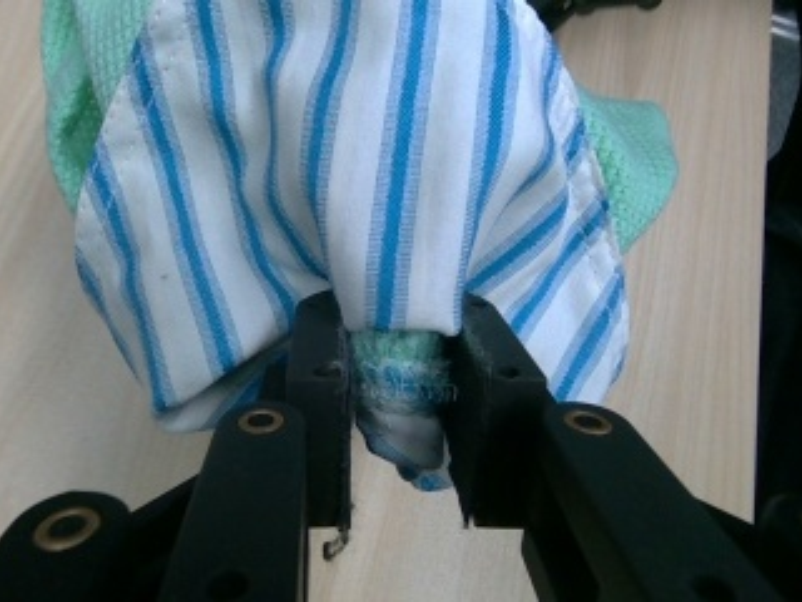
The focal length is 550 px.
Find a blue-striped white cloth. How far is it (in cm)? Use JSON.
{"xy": [344, 151], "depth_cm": 8.3}
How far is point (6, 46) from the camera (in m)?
0.21
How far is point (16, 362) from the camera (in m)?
0.18
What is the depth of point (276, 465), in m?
0.06
